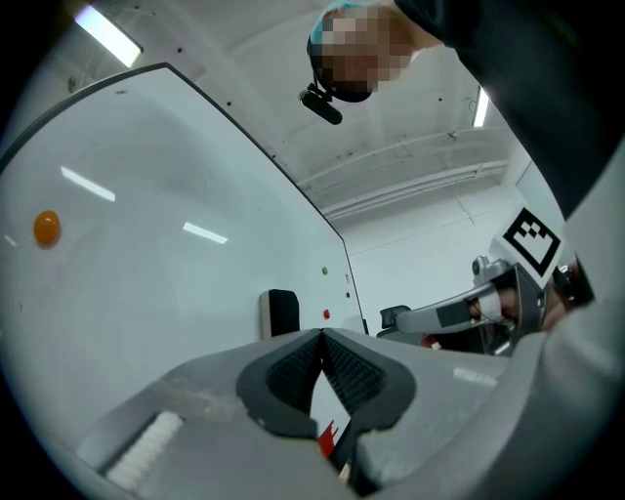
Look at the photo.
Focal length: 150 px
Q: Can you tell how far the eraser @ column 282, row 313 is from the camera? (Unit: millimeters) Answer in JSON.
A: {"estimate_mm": 236}
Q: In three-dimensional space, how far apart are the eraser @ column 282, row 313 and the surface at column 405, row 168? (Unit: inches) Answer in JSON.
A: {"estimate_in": 124.1}
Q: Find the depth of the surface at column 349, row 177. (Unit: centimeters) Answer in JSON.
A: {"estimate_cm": 257.0}
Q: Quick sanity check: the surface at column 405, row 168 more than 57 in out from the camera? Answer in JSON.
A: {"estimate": true}
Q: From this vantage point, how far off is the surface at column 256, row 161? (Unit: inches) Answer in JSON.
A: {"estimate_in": 15.0}
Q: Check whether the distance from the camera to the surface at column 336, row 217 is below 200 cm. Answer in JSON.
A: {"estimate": false}
